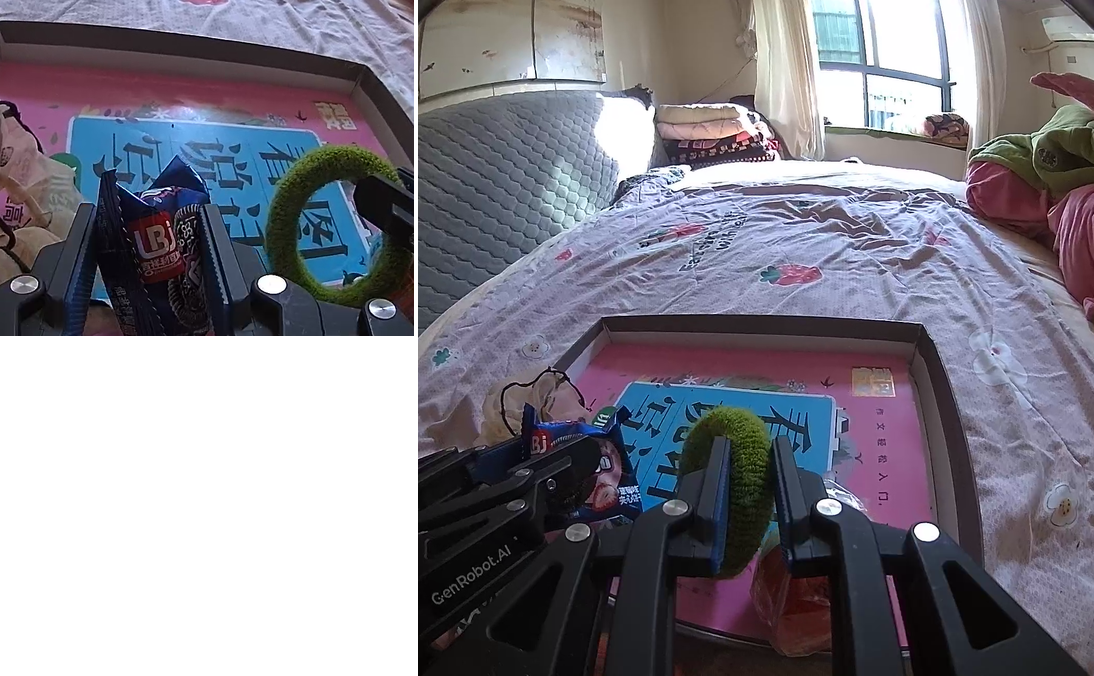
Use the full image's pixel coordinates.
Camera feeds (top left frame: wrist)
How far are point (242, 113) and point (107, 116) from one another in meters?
0.092

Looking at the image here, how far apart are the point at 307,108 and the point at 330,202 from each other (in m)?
0.088

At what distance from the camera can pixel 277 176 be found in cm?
22.1

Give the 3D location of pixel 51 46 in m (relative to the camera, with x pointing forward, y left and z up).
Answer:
(0.224, 0.105, 0.082)

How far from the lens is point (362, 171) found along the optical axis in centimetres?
14.9

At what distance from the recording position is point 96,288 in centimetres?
12.6

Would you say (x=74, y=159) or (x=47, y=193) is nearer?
(x=47, y=193)

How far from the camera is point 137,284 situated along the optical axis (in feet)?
0.330

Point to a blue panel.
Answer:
(218,152)

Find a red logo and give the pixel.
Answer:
(159, 266)

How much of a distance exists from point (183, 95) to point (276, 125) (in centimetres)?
6.8

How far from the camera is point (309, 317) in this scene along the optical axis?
7.1cm

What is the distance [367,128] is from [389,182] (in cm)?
15.7

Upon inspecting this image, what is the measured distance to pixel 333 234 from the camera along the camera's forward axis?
0.203 meters

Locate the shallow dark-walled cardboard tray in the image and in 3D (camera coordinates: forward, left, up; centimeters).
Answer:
(385, 99), at (27.8, -15.1, 5.2)

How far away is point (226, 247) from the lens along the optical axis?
0.095 metres

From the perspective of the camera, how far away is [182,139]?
0.219m

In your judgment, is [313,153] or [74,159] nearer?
[313,153]

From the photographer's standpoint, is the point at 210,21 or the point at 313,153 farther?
the point at 210,21

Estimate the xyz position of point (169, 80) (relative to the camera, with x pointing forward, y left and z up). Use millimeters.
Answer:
(253, 26, 61)
